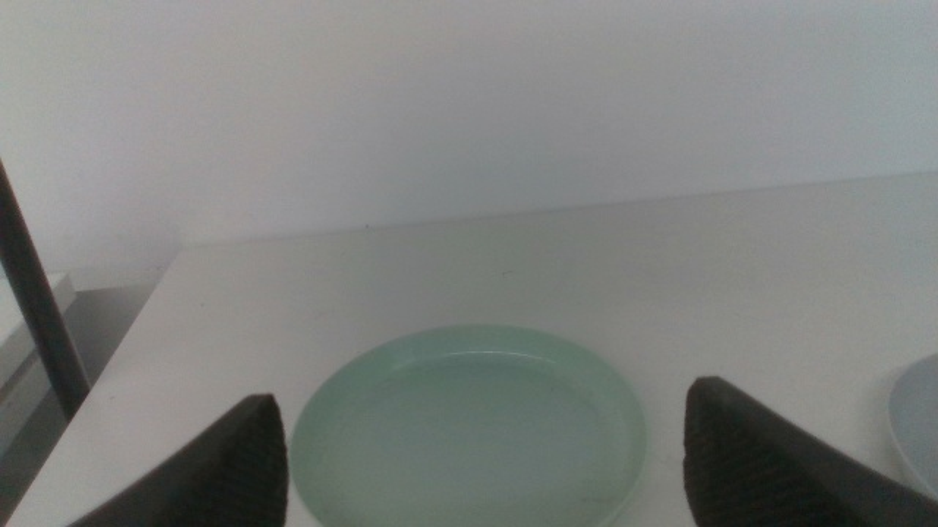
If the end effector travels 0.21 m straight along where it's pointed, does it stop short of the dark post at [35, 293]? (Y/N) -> Y
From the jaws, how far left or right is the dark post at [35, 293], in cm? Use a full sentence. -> Laterally, the dark post at [35, 293] lies away from the gripper tips by 26.8 cm to the left.
